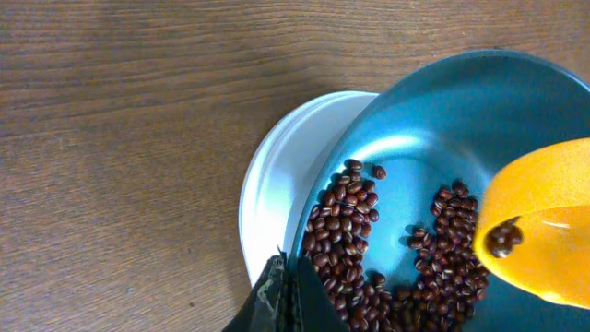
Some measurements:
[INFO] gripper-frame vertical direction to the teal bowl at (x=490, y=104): Up
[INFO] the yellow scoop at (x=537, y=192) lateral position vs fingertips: Right 0.07 m
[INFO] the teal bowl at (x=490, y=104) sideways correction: Right 0.09 m
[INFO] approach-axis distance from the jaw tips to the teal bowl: 0.07 m
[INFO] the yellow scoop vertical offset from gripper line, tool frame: Up 0.03 m
